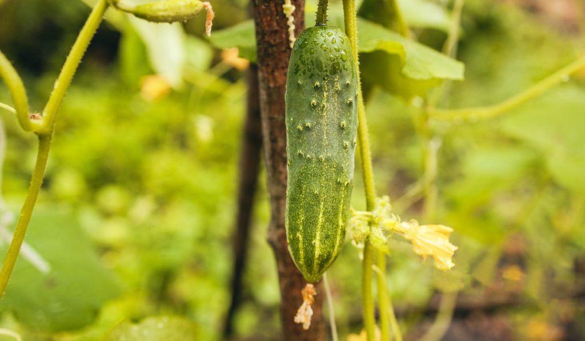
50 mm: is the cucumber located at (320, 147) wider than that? No.
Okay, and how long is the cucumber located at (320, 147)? 111 mm.
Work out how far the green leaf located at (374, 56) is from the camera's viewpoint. 352 mm.
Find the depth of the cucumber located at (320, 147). 256 mm.
